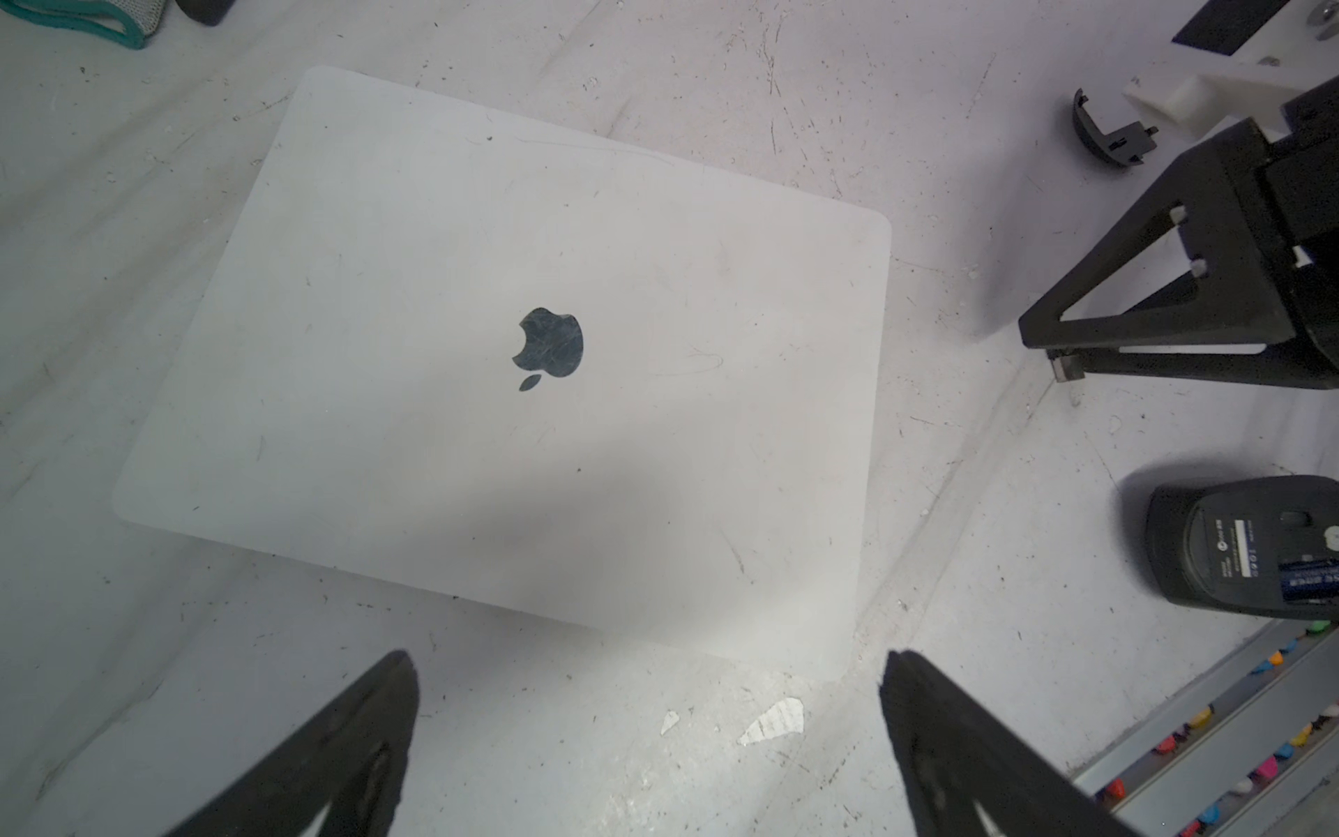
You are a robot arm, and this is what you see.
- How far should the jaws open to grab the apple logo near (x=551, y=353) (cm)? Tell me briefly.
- About 2.7 cm, judging by the image.
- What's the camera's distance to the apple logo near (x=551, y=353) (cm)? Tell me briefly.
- About 21.1 cm.
